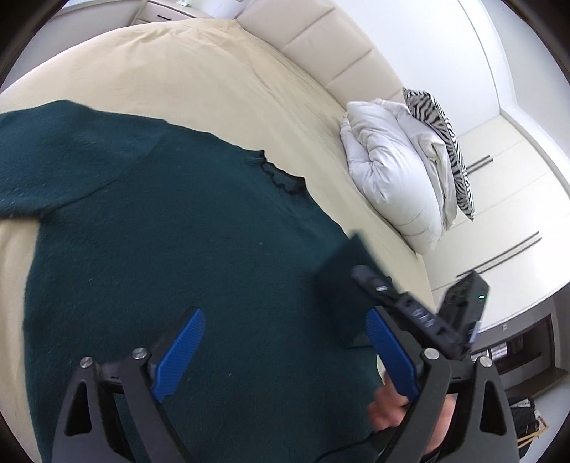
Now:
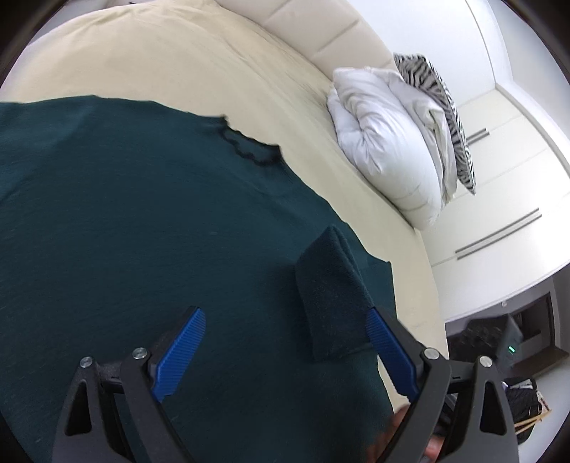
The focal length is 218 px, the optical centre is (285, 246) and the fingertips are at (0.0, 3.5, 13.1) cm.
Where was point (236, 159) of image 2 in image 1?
[272, 188]
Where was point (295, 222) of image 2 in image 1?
[316, 240]
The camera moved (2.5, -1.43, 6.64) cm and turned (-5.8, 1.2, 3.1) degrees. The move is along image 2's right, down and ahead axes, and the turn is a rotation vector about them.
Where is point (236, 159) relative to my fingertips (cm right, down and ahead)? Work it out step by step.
Same point in image 1: (272, 188)
Lens distortion: too large to triangulate
Estimated depth ≈ 22.1 cm
Right of the camera ≈ -5.3 cm
Down from the camera ≈ -9.5 cm
From the fingertips = (right, down, depth) − fingertips = (-5.3, -9.5, 22.1) − (0.0, 3.5, 13.1) = (-5.3, -13.0, 9.0) cm
If I closed now, would that point be between the fingertips? no
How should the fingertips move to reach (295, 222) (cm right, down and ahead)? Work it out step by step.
Same point in image 1: (316, 240)
Lens distortion: too large to triangulate
Estimated depth ≈ 25.4 cm
Right of the camera = (x − centre x) × depth / focal length = (295 − 285) × 25.4 / 218 = 1.2 cm
Down from the camera = (y − centre y) × depth / focal length = (222 − 246) × 25.4 / 218 = -2.8 cm
From the fingertips = (right, down, depth) − fingertips = (1.2, -2.8, 25.4) − (0.0, 3.5, 13.1) = (1.2, -6.3, 12.3) cm
If I closed now, would that point be between the fingertips? no
